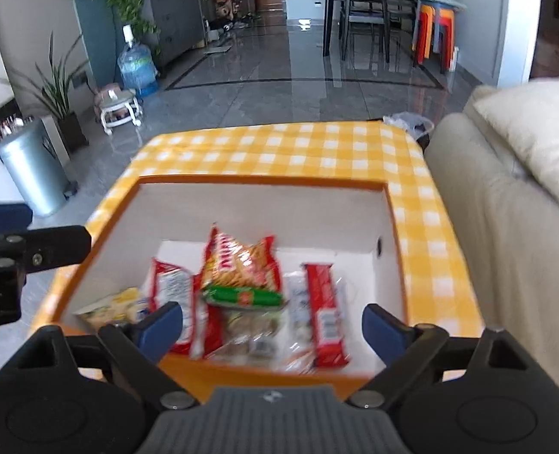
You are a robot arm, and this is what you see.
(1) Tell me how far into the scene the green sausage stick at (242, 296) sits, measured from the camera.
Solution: About 33.0 centimetres.
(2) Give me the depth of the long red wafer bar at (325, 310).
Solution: About 30.6 centimetres.
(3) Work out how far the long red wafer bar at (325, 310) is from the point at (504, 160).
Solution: About 57.7 centimetres.
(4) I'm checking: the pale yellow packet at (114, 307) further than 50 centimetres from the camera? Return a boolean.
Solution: False
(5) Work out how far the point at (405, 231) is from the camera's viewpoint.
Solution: About 43.3 centimetres.
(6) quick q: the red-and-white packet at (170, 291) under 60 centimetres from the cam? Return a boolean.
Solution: True
